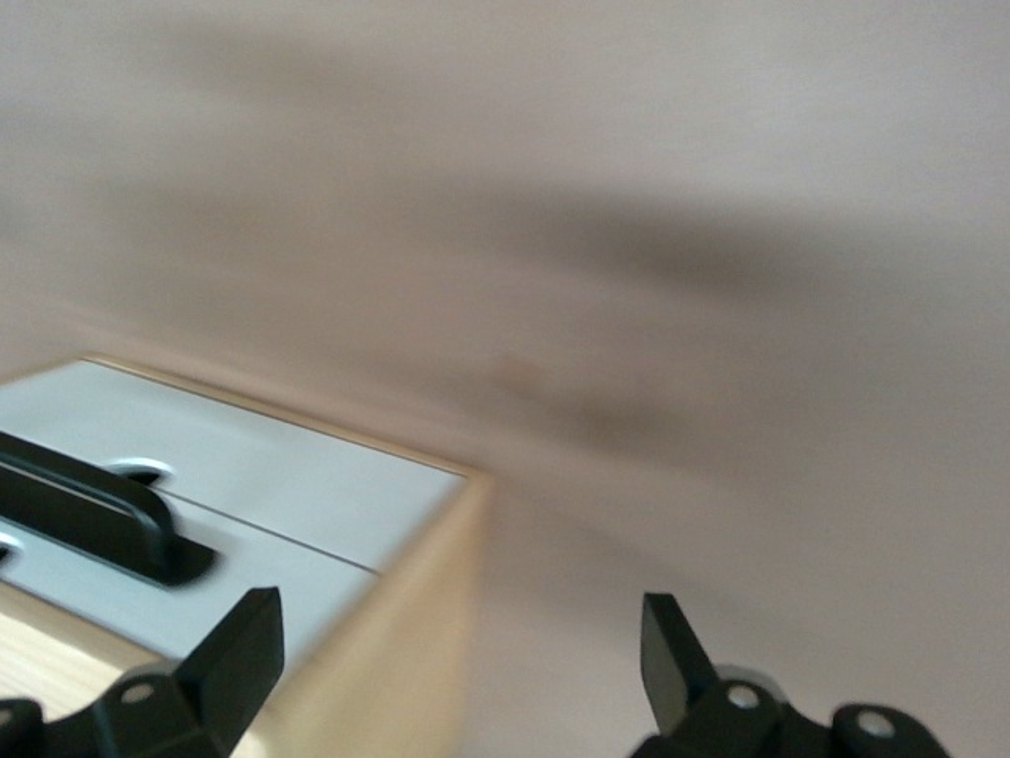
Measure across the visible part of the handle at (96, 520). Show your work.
Physical span ≈ 3.8 cm
Opposite edges: (84, 551), (115, 475)
Span in the image = sqrt((115 - 84)^2 + (551 - 475)^2) = 82 px
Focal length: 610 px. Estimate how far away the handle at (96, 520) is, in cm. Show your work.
Depth = focal length * physical span / span in the image = 610 * 3.8 / 82 = 28.3 cm
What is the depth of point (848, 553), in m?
0.325
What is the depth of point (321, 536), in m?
0.306
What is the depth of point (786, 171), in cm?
27.6
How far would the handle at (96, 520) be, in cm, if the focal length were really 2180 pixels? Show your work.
Depth = focal length * physical span / span in the image = 2180 * 3.8 / 82 = 101.0 cm
